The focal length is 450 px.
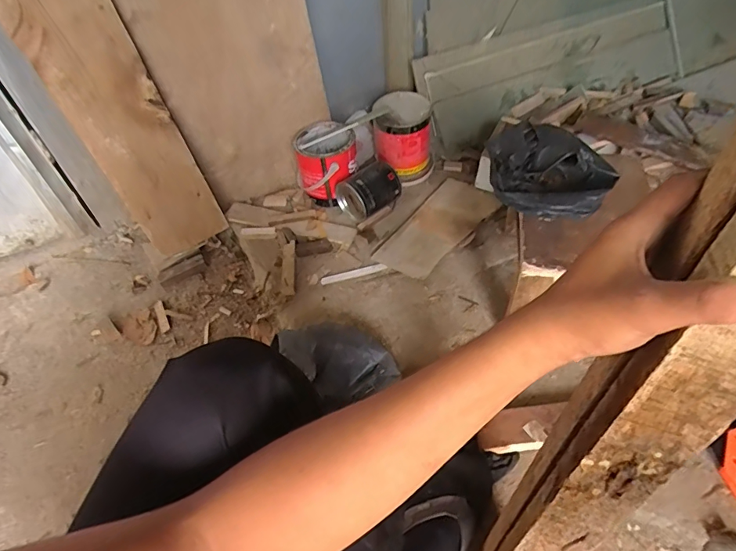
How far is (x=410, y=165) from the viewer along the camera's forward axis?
3.972 feet

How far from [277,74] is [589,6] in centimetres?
96.2

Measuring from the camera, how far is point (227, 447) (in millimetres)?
303

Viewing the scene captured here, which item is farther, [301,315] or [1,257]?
[1,257]

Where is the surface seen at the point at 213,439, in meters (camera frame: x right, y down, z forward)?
(-0.105, 0.111, 0.302)

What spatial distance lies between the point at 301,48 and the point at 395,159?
1.143 feet

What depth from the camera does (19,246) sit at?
3.786 feet

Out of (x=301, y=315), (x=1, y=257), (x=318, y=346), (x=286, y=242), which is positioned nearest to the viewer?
(x=318, y=346)

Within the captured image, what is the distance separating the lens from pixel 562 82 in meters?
1.324

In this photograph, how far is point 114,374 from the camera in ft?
3.040

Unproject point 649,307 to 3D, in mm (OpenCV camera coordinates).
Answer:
(146, 16, 231)

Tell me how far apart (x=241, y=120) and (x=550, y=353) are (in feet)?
3.417

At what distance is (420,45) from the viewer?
1.204 metres

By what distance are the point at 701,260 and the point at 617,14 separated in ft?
4.835

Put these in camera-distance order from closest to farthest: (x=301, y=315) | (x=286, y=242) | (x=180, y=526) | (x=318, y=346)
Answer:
(x=180, y=526)
(x=318, y=346)
(x=301, y=315)
(x=286, y=242)

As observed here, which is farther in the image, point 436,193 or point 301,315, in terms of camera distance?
point 436,193

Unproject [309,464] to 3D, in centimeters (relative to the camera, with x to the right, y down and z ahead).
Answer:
(-3.5, 11.2, 26.5)

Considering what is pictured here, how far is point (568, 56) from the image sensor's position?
1323 mm

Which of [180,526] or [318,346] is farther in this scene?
[318,346]

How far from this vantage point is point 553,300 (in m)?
0.272

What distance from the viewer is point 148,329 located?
991 mm

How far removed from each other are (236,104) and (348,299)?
56.4cm

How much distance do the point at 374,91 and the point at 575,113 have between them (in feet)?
1.926
